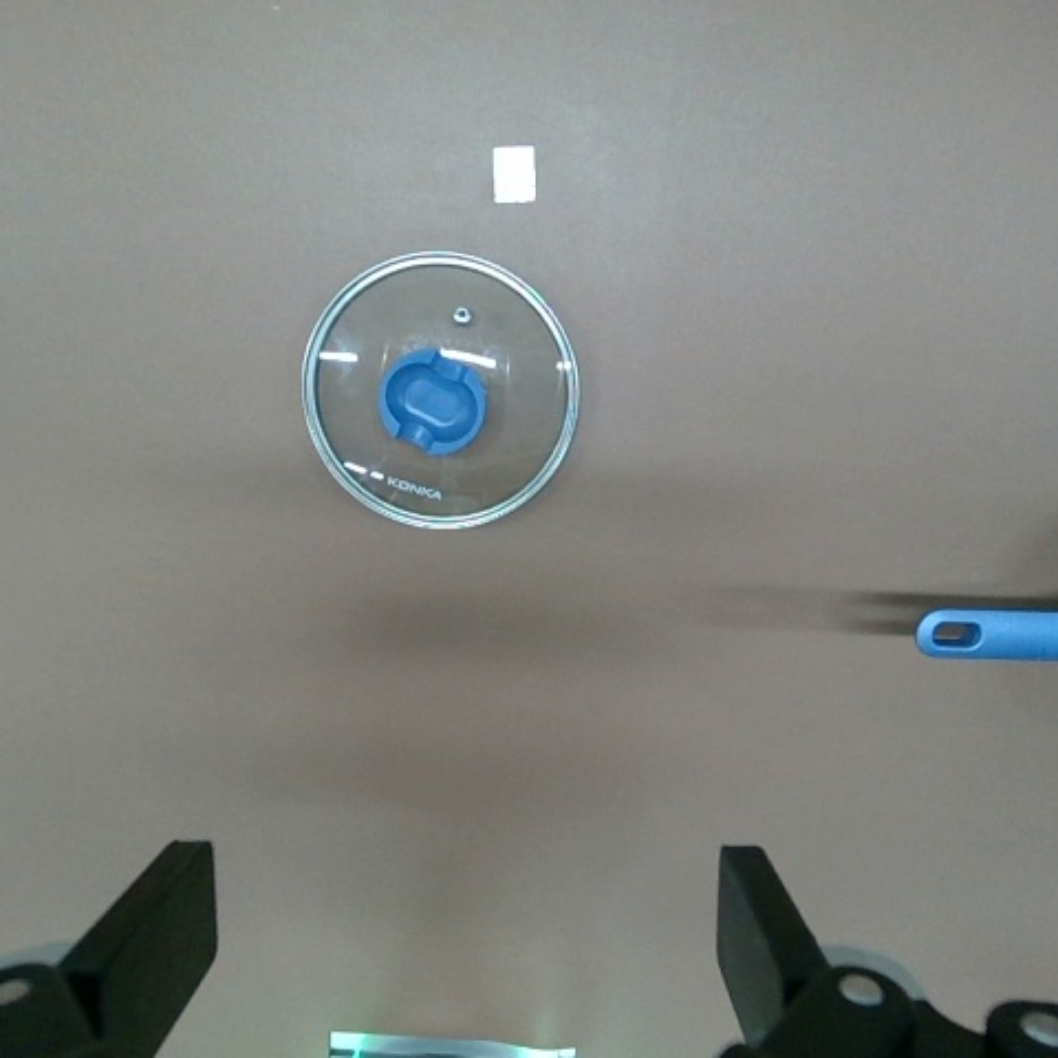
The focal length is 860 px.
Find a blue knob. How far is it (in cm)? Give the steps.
Pixel: (433, 395)
Edge pixels: (383, 377), (482, 426)
Apparent size = √((482 − 383)² + (426 − 377)²) = 110 px
Actual size ≈ 6.5 cm
Distance from the camera = focal length × actual size ÷ apparent size = 860 × 6.5 ÷ 110 = 50.8 cm
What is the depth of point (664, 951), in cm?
64.2
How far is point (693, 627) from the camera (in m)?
0.575
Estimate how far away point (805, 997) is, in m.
0.105
